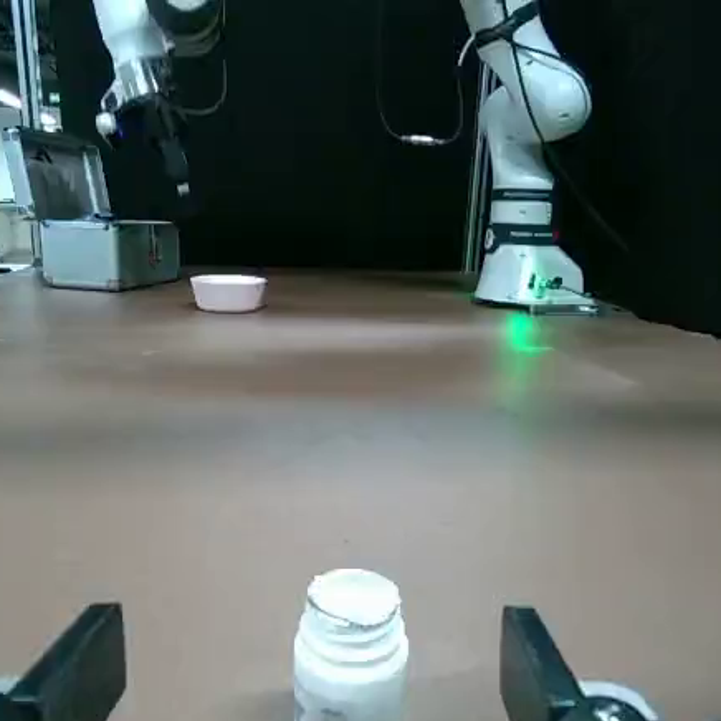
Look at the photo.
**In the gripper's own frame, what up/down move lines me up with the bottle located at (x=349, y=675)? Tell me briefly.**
The gripper should go 25 millimetres down.

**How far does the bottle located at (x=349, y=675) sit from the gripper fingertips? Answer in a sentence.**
The separation between the fingertips and the bottle located at (x=349, y=675) measures 31 millimetres.

